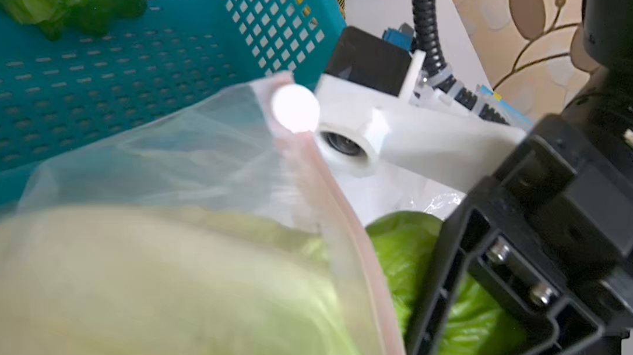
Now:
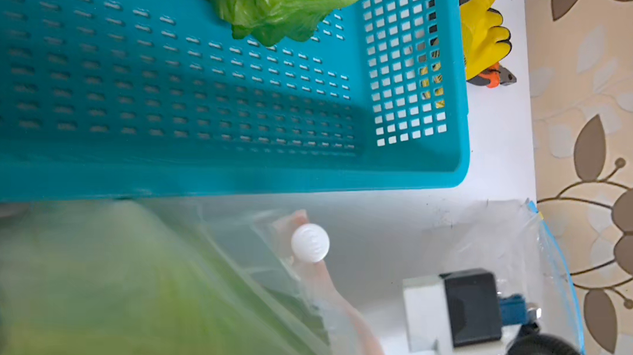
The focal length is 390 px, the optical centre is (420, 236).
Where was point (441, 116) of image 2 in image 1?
[313, 23]
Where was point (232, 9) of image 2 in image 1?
[23, 6]
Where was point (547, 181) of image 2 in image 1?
[495, 60]
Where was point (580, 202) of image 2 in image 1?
[537, 64]
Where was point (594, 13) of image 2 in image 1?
out of view
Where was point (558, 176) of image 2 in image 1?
[505, 49]
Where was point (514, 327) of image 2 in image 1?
moved
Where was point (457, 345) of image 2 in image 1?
moved
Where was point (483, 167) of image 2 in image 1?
hidden
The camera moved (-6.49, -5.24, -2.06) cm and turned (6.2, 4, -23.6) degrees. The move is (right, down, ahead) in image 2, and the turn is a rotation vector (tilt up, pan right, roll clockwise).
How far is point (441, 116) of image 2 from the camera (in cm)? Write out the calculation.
In image 1: (313, 23)
Lens distortion: small, but non-square pixels can throw off triangulation
Depth ≈ 35.2 cm
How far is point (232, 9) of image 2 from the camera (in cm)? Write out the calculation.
In image 1: (23, 6)
Lens distortion: small, but non-square pixels can throw off triangulation
Depth ≈ 26.6 cm
